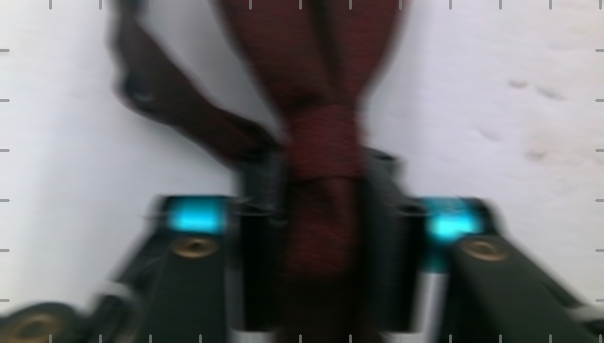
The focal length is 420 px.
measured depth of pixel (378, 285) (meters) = 0.08
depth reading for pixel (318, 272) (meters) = 0.08
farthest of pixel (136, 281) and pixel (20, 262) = pixel (20, 262)
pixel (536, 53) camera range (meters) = 0.12
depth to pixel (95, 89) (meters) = 0.12
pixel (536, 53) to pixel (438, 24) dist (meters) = 0.03
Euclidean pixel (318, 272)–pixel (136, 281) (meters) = 0.03
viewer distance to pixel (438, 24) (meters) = 0.12
